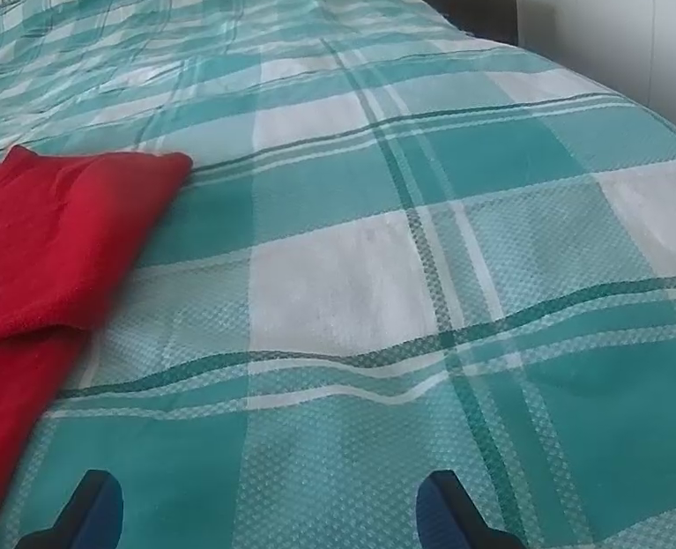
point (55, 53)/point (108, 261) closer to camera:
point (108, 261)
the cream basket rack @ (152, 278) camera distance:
not in the image
point (62, 136) distance to camera:
46.4 cm
measured depth of the bed @ (524, 228):
23.2 cm
